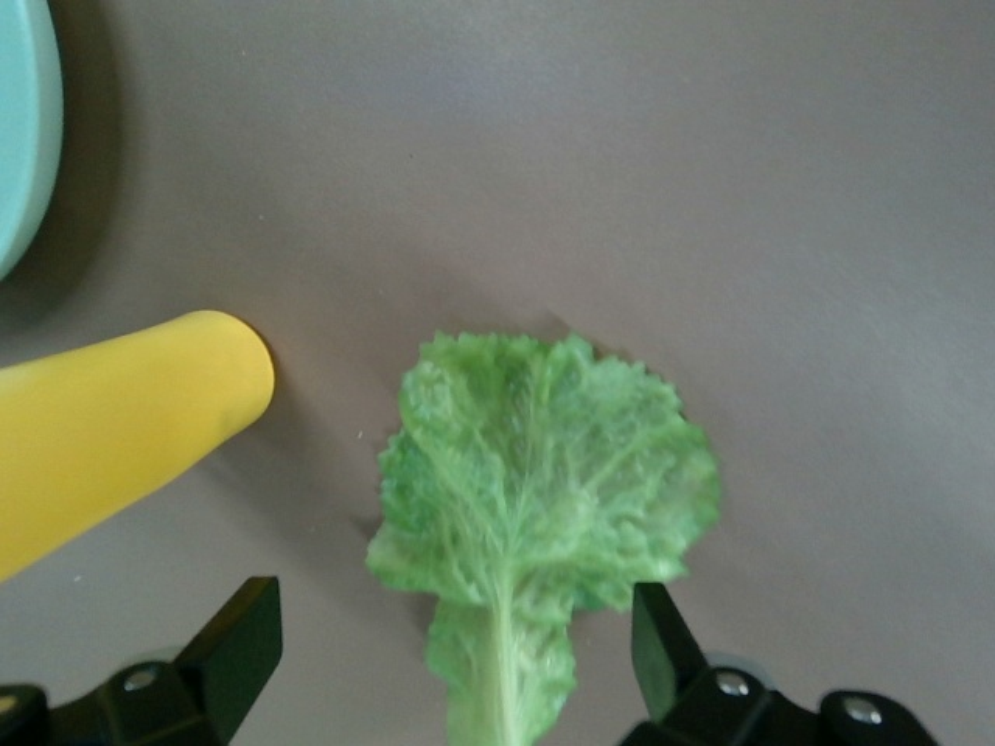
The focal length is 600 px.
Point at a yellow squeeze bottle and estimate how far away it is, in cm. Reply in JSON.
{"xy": [104, 420], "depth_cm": 15.6}
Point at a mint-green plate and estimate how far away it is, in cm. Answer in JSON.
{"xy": [28, 53], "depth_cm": 17.9}
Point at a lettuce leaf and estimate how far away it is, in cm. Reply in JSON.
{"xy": [551, 481], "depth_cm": 19.9}
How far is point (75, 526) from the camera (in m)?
0.15
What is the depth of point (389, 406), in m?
0.22
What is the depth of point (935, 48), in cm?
16.4
